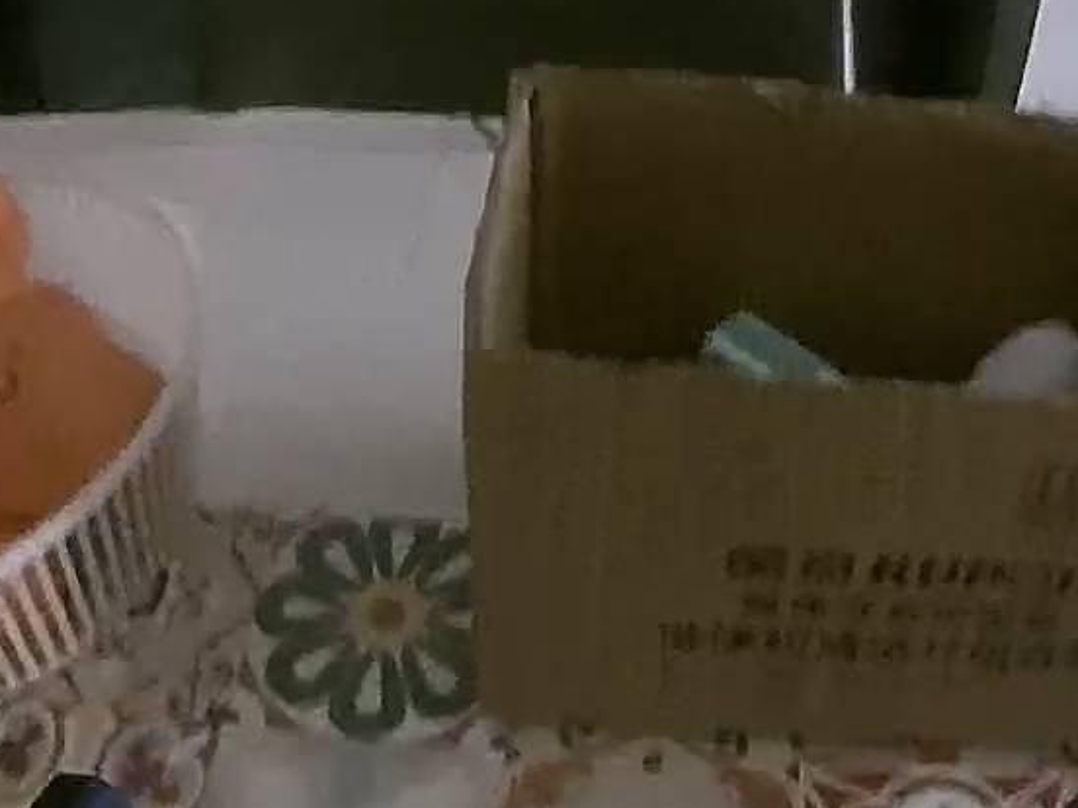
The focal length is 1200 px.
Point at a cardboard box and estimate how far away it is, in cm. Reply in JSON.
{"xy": [899, 553], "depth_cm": 30.0}
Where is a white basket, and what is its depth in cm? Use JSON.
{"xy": [51, 598], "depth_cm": 35.1}
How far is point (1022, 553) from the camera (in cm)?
29.8
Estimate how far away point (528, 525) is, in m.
0.303
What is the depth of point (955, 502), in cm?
28.5
